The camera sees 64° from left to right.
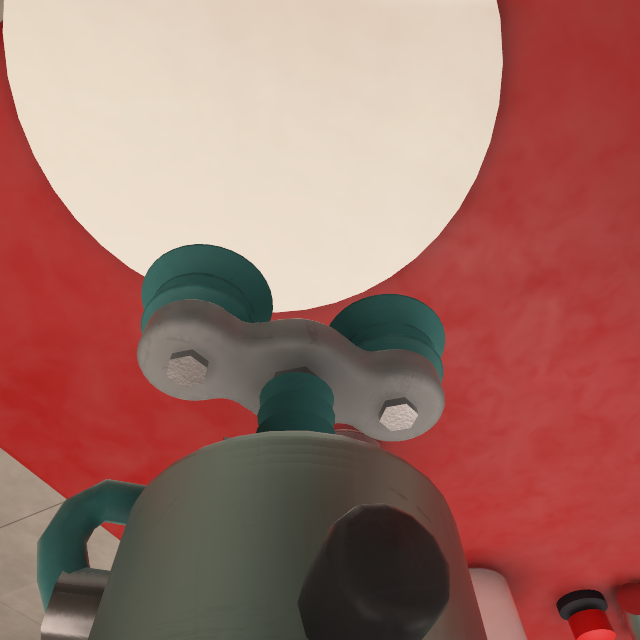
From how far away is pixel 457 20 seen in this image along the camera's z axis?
26.1 cm

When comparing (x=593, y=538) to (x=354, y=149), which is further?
(x=593, y=538)

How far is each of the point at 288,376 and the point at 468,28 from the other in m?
0.24

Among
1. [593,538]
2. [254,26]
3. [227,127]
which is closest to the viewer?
[254,26]

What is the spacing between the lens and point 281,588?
50 mm

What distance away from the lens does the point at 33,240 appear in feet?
1.12

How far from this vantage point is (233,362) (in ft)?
0.36

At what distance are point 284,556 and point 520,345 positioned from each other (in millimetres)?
382

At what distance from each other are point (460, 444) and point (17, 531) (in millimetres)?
1870

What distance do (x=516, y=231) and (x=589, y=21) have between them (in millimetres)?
124

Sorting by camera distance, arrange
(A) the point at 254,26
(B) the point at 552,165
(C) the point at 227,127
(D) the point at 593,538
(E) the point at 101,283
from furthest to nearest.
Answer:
(D) the point at 593,538, (E) the point at 101,283, (B) the point at 552,165, (C) the point at 227,127, (A) the point at 254,26

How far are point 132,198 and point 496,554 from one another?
51.8 centimetres

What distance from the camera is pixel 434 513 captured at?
0.220 ft

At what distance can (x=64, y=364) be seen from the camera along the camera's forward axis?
40.2 cm

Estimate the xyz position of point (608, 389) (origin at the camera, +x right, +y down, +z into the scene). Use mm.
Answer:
(242, 58, 427)

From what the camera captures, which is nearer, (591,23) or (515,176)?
(591,23)

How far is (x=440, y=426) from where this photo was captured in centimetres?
44.8

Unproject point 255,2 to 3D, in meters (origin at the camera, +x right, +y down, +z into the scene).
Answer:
(-0.032, -0.158, 0.254)

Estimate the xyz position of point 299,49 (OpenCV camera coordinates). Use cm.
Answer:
(-1.1, -14.1, 26.6)

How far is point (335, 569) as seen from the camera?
0.04 metres

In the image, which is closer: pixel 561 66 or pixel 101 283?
pixel 561 66

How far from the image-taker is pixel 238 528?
0.184 ft

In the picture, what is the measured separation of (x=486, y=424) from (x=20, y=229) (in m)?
0.39
